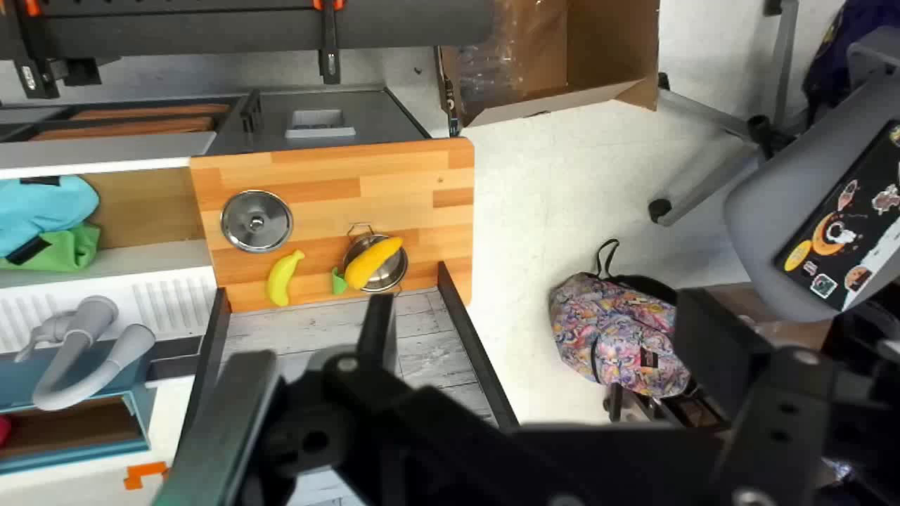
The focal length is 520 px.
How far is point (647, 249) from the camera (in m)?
1.572
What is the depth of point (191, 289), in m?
0.764
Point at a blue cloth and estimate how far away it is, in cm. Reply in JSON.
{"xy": [42, 208], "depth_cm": 70.6}
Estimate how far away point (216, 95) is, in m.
1.119
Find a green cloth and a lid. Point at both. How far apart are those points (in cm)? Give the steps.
Green cloth: at (70, 254), depth ≈ 70.4 cm
Lid: at (257, 218), depth ≈ 71.2 cm
Difference in the image plane ≈ 25.6 cm
Depth difference = 71.2 − 70.4 = 0.8 cm
Straight-line distance = √(difference in the image plane² + depth difference²) = √(25.6² + 0.8²) = 25.6 cm
